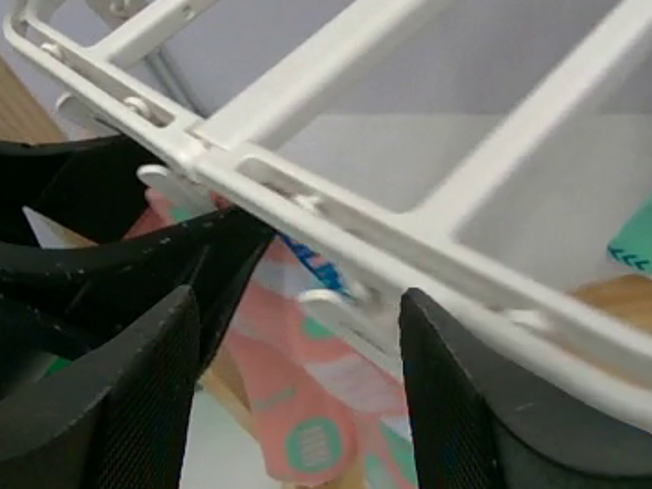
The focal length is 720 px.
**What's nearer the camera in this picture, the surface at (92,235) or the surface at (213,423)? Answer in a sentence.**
Checking the surface at (92,235) against the surface at (213,423), the one with less depth is the surface at (92,235).

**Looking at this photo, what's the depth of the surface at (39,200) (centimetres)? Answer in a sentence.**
Looking through the camera, the surface at (39,200) is about 33.3 cm away.

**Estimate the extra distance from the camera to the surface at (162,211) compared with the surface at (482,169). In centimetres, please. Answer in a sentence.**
Along the optical axis, the surface at (162,211) lies beyond the surface at (482,169) by 15.9 cm.

